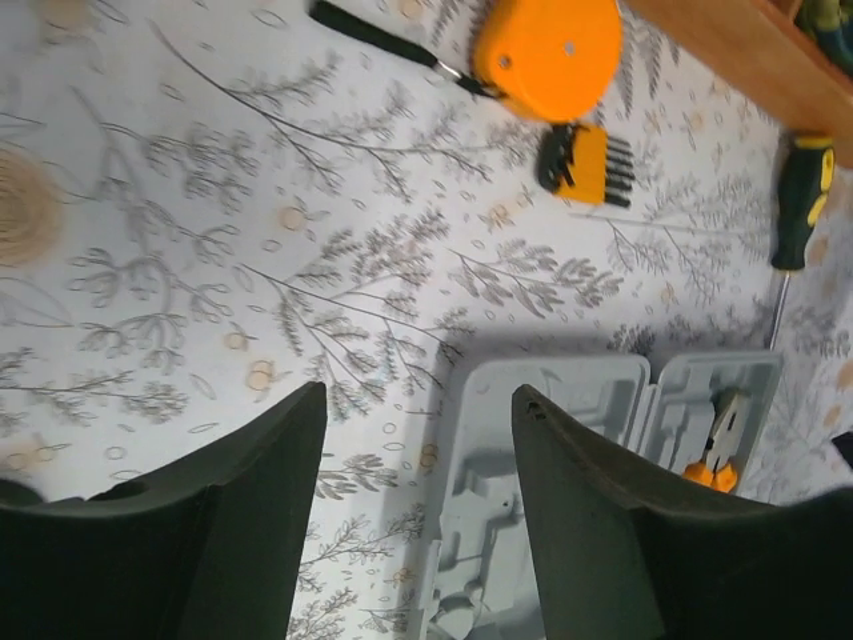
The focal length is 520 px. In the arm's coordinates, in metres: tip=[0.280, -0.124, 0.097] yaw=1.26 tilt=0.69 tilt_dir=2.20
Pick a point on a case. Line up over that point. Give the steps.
Case: pixel (477, 594)
Going straight down, the gripper lands at: (331, 309)
Gap right in the picture ≈ 0.072 m
Gap up in the picture ≈ -0.179 m
Picture right, in the arm's axes = (cos(yaw), sin(yaw)) = (cos(1.26), sin(1.26)) = (0.306, 0.952)
Picture up, in the arm's axes = (-sin(yaw), cos(yaw)) = (-0.952, 0.306)
Move = gap right × picture right + gap up × picture up = 0.072 × (0.306, 0.952) + (-0.179) × (-0.952, 0.306) = (0.192, 0.014) m
Goal = tip + move = (0.280, -0.124) + (0.192, 0.014) = (0.472, -0.110) m
Length of the move = √(0.192² + 0.014²) = 0.193 m
Lined up before the move (within 0.02 m)? 0.193 ≥ 0.02, so no
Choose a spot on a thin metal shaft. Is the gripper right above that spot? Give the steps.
Thin metal shaft: pixel (787, 280)
Going straight down, the gripper lands at: (331, 309)
Gap right in the picture ≈ 0.319 m
Gap up in the picture ≈ -0.019 m, after correcting for the viewing angle (in raw pixels, the point is above the landing spot)
Picture right, in the arm's axes = (cos(yaw), sin(yaw)) = (cos(1.26), sin(1.26)) = (0.306, 0.952)
Picture up, in the arm's axes = (-sin(yaw), cos(yaw)) = (-0.952, 0.306)
Move = gap right × picture right + gap up × picture up = 0.319 × (0.306, 0.952) + (-0.019) × (-0.952, 0.306) = (0.116, 0.298) m
Goal = tip + move = (0.280, -0.124) + (0.116, 0.298) = (0.396, 0.174) m
Length of the move = √(0.116² + 0.298²) = 0.320 m
Lined up (within 0.02 m)? 0.320 ≥ 0.02, so no
